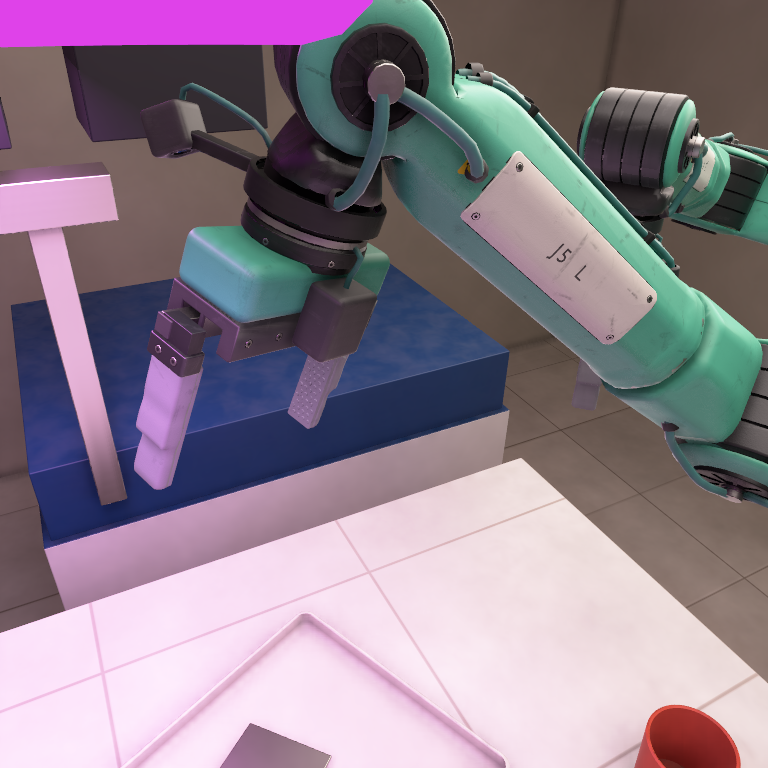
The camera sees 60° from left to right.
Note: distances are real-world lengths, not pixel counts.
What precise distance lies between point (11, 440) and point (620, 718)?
6.900 feet

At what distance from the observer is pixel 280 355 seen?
1134mm

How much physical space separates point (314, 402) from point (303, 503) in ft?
2.278

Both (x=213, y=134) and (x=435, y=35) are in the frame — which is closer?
(x=435, y=35)

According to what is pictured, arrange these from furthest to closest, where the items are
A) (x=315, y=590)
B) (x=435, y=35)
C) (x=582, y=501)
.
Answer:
(x=582, y=501), (x=315, y=590), (x=435, y=35)

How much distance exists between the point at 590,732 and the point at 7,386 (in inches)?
79.56

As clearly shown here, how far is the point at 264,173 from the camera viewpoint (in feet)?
1.070

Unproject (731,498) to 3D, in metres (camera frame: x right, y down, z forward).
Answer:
(0.240, 0.079, 0.464)

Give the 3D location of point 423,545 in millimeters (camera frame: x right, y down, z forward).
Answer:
(49, 201, 836)

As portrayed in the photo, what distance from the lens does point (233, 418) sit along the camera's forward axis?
0.975 meters

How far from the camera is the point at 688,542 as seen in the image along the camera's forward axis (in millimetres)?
2031

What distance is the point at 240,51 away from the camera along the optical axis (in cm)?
67.7

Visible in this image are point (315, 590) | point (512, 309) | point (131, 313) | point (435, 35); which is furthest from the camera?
point (512, 309)

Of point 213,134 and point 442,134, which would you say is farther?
point 213,134

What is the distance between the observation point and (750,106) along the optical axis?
6.881 ft

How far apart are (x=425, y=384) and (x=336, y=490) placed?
0.755 feet

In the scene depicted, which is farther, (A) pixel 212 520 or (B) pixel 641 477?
(B) pixel 641 477

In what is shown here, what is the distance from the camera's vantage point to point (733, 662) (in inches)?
27.67

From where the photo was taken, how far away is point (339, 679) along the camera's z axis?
0.673 m

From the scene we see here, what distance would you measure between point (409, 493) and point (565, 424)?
1487 mm

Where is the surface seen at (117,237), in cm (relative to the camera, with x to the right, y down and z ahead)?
(-80.5, -44.2, 202.6)

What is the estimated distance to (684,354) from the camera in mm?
395

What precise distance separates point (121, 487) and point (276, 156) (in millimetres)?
723
